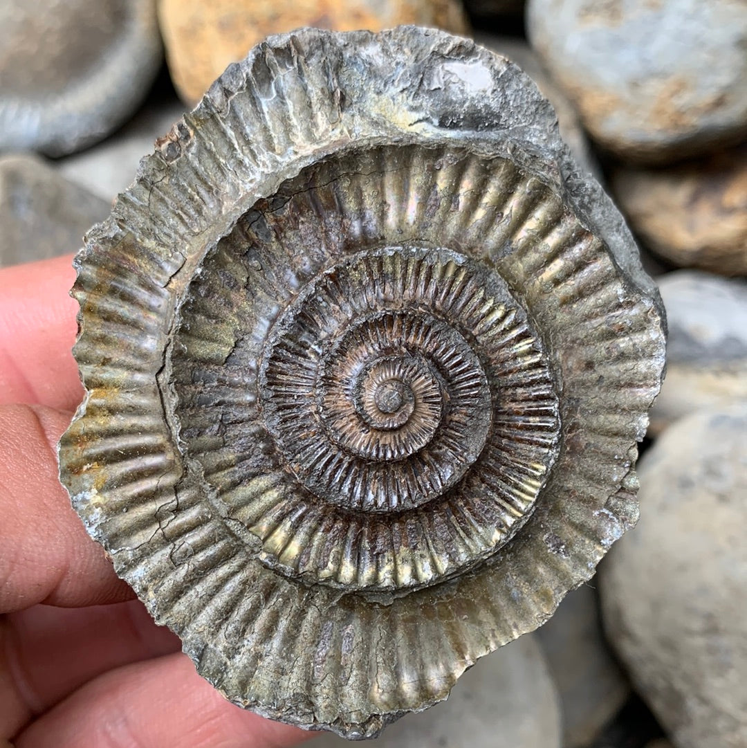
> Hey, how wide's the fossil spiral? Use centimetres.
5.9 cm
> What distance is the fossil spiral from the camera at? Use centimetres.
10.9 cm
